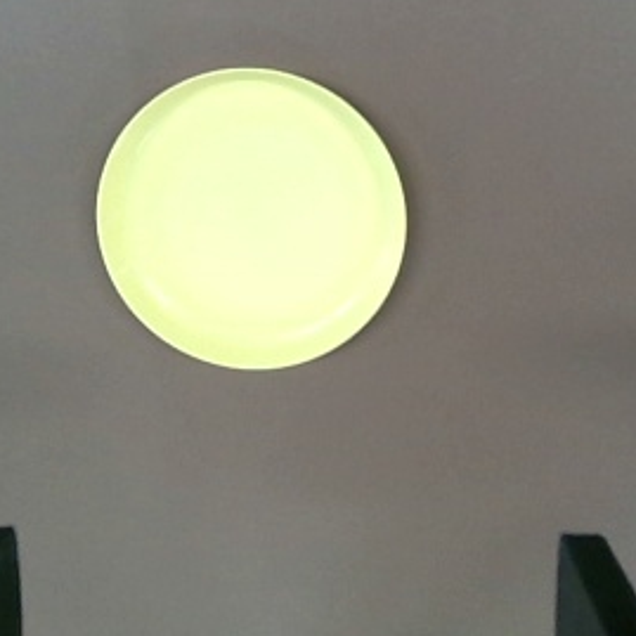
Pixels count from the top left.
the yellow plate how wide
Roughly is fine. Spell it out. seven inches
